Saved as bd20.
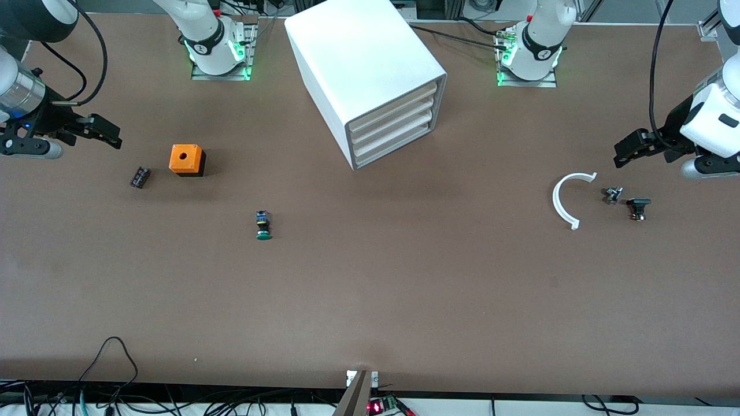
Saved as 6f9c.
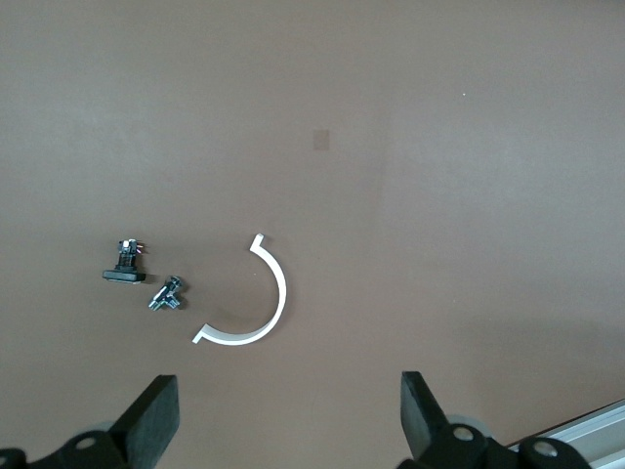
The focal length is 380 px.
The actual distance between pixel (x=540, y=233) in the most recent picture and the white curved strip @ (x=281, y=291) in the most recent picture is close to 396 mm.
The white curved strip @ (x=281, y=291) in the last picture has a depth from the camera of 571 mm.
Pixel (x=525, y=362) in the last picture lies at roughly 583 mm from the camera.
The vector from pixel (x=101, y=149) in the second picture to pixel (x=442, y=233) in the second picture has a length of 528 mm.
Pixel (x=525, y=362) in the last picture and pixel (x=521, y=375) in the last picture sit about 21 mm from each other.
